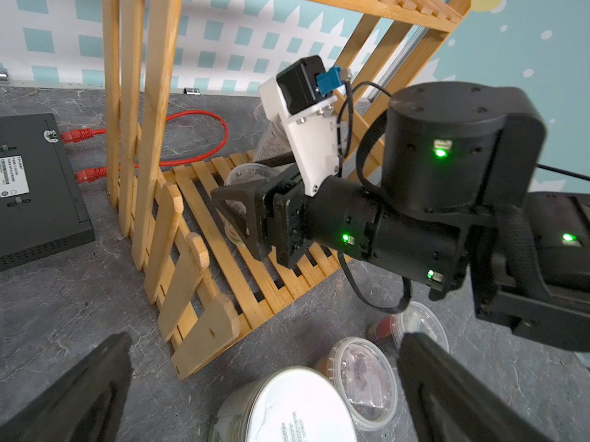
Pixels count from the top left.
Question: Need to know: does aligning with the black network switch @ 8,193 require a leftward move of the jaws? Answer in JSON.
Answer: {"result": true}

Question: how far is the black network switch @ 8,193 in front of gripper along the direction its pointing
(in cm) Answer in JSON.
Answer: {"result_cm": 17.3}

